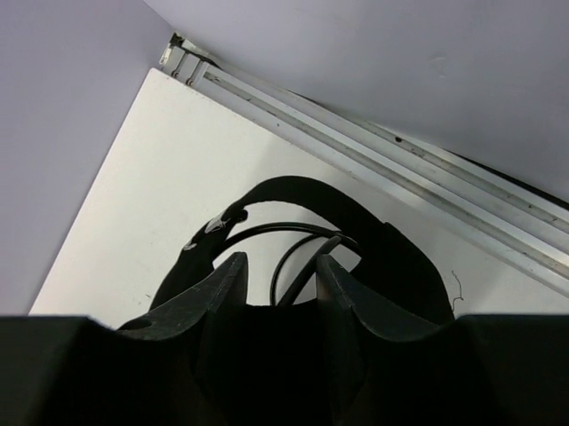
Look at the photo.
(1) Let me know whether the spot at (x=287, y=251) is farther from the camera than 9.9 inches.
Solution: yes
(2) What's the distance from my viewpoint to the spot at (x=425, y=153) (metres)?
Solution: I'd say 0.355 metres.
